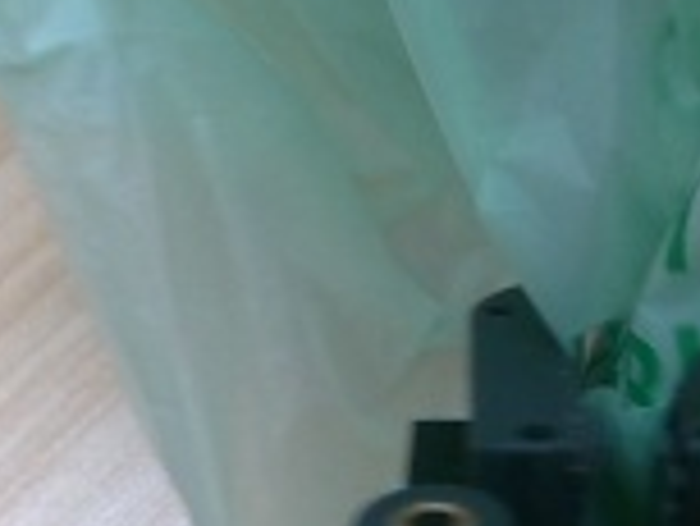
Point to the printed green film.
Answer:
(450, 84)

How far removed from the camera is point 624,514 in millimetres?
88

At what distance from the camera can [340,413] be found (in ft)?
0.547

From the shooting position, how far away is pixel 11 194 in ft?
0.704

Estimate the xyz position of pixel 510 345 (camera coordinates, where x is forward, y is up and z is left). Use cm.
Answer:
(9.9, -0.8, -1.6)

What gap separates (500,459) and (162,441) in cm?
10.3

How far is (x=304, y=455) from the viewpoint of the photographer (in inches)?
6.50

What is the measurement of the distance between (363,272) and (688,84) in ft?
0.262

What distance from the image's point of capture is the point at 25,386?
184mm

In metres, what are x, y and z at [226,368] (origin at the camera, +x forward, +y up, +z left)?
(0.174, -0.018, 0.020)

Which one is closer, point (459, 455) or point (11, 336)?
point (459, 455)

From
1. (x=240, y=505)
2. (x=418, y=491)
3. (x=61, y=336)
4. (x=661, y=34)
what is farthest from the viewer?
(x=61, y=336)

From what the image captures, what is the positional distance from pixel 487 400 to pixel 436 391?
0.078 m

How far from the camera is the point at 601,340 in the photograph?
0.105m

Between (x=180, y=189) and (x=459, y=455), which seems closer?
(x=459, y=455)

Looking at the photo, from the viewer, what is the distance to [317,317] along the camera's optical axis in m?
0.171

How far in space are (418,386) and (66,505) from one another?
60 millimetres

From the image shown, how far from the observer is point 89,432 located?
0.175 meters
